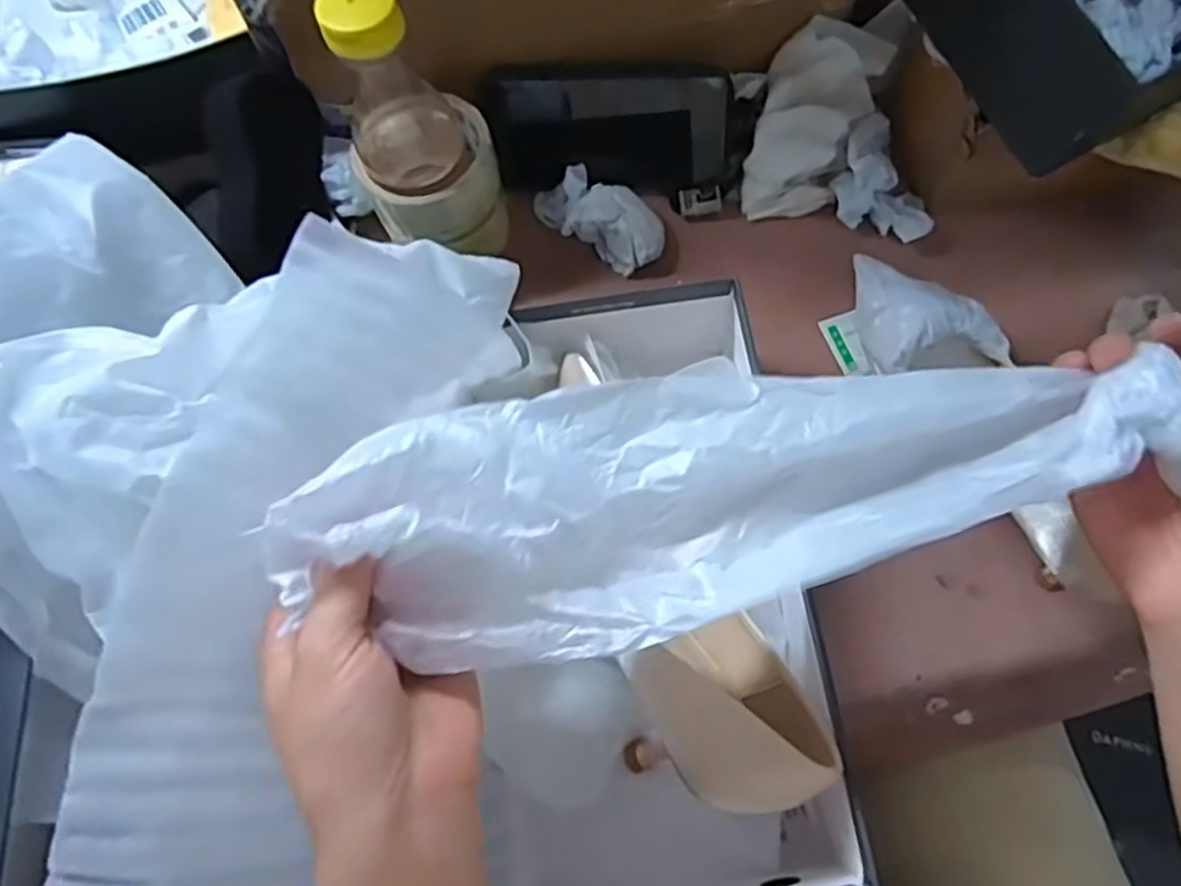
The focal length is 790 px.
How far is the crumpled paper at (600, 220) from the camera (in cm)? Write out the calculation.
Edges: (555, 186), (660, 259)
Real size ≈ 8.9 cm
Apparent size = sqrt((660 - 555)^2 + (259 - 186)^2) = 128 px
Depth = focal length * real size / apparent size = 790 * 8.9 / 128 = 54.9 cm
